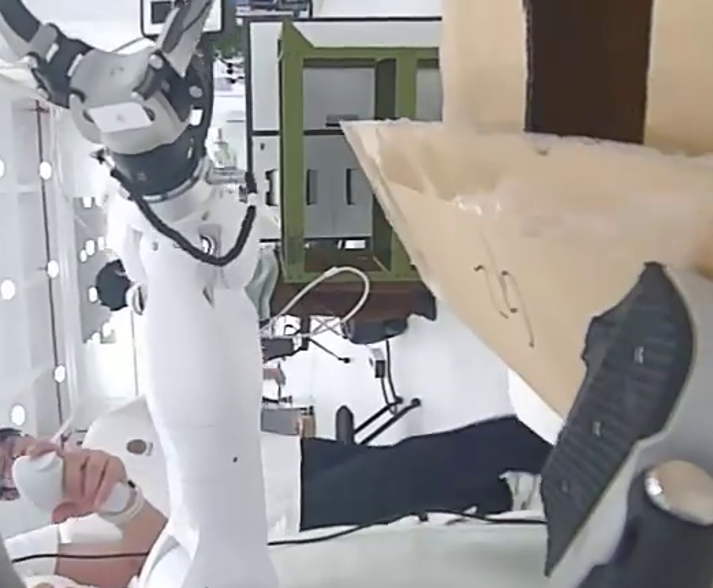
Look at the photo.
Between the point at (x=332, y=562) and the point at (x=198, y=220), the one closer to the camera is the point at (x=198, y=220).
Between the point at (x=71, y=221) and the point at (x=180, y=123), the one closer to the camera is the point at (x=180, y=123).
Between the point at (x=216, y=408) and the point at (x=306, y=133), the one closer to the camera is the point at (x=216, y=408).
